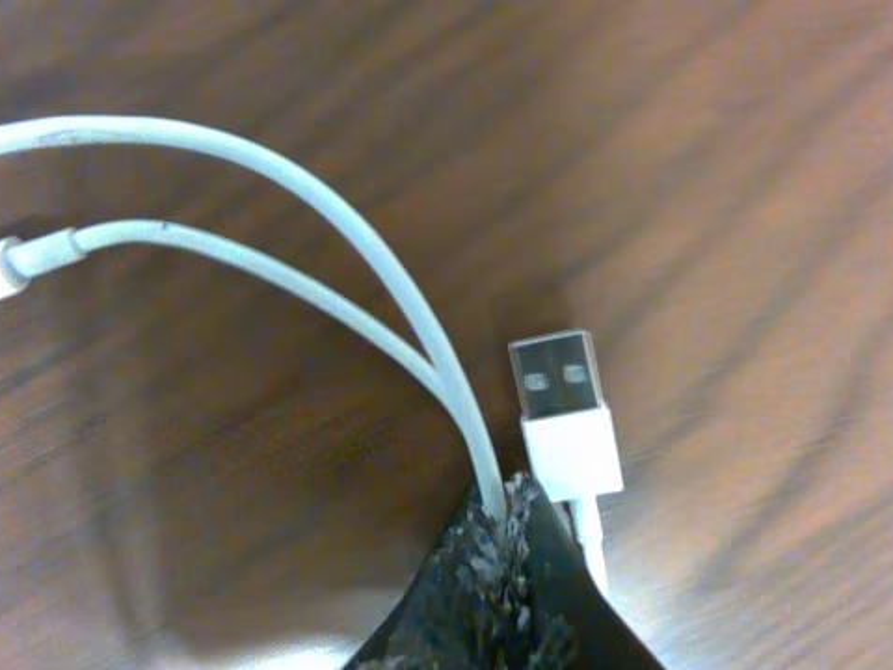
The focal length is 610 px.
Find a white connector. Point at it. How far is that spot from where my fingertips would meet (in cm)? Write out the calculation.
Where the fingertips would meet: pixel (486, 554), depth ≈ 9.5 cm
White connector: pixel (570, 436), depth ≈ 9.6 cm
Ahead = object depth − fingertip depth = 9.6 − 9.5 = 0.1 cm
Right of the fingertips ≈ 1.3 cm
Down from the fingertips ≈ -1.8 cm
Total distance = √(ahead² + right² + down²) = √(0.1² + 1.3² + (-1.8)²) = 2.2 cm
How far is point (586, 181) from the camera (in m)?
0.100
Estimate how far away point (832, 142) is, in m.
0.106
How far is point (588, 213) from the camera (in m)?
0.100
